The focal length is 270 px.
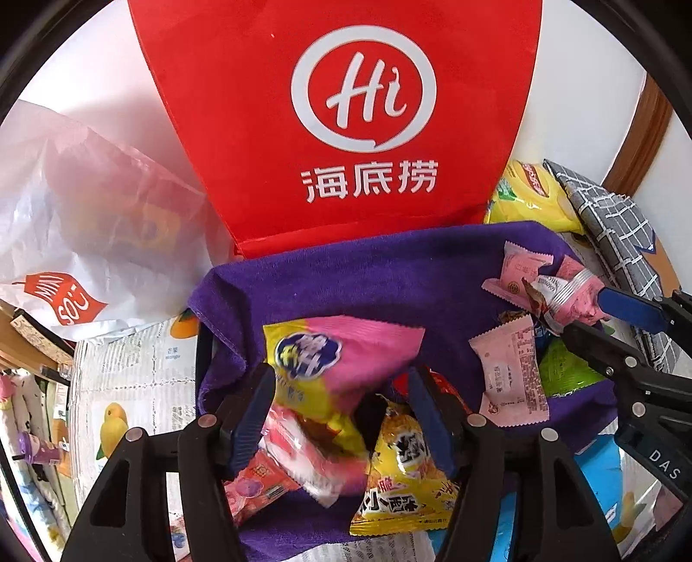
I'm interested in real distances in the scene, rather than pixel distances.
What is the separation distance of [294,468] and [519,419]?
0.490ft

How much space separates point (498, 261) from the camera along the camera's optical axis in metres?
0.224

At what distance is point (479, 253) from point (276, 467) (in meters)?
0.246

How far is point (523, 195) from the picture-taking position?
0.223 metres

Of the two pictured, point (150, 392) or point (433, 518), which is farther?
point (150, 392)

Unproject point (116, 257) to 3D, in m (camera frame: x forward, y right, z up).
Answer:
(0.138, -0.160, 0.030)

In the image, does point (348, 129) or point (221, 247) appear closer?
point (348, 129)

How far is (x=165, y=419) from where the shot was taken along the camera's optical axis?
0.582 feet

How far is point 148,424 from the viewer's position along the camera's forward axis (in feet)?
0.575

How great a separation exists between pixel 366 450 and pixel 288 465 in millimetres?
44

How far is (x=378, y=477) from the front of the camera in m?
0.110

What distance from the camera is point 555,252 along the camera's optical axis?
0.649 ft

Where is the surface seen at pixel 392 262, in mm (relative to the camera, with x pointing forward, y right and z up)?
(226, 44, 33)

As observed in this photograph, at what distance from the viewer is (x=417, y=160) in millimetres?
157

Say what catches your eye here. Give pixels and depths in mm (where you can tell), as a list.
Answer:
- purple towel [368, 277]: 227 mm
- pink-and-yellow pack [346, 346]: 137 mm
- red paper bag [346, 108]: 123 mm
- red-and-white fruit pack [303, 454]: 120 mm
- white plastic bag [87, 216]

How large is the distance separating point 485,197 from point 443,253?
2.53 inches

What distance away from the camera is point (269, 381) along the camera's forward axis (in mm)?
106

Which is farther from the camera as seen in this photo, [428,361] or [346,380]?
[428,361]
